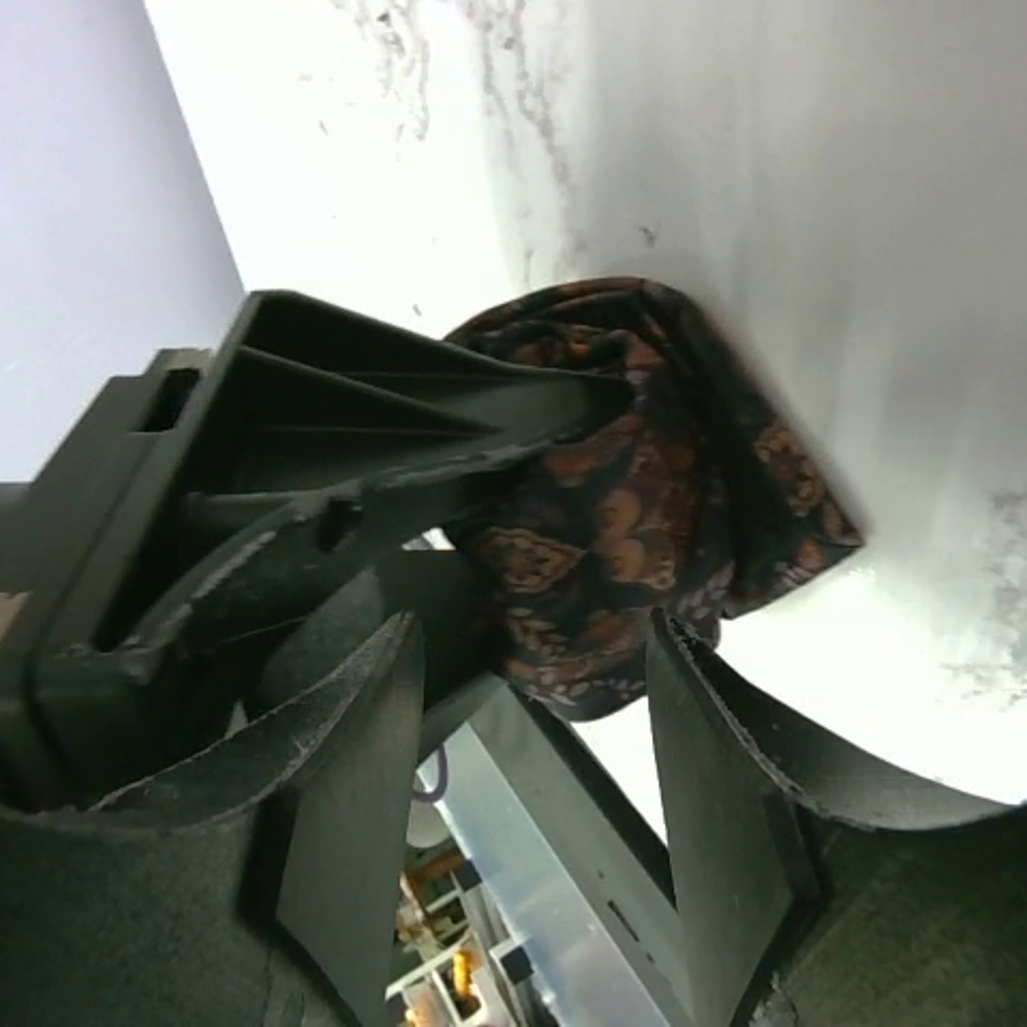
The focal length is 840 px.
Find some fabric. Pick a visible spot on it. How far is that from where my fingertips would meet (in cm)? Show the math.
Where the fingertips would meet: pixel (533, 632), depth ≈ 14.9 cm
Fabric: pixel (694, 508), depth ≈ 16.4 cm
Forward = object depth - fingertip depth = 16.4 - 14.9 = 1.5 cm
Right of the fingertips ≈ 3.1 cm
Down from the fingertips ≈ -2.2 cm
Distance = sqrt(forward^2 + right^2 + down^2) = sqrt(1.5^2 + 3.1^2 + (-2.2)^2) = 4.1 cm
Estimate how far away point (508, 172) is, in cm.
20.5
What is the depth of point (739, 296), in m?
0.15
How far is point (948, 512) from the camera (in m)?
0.13
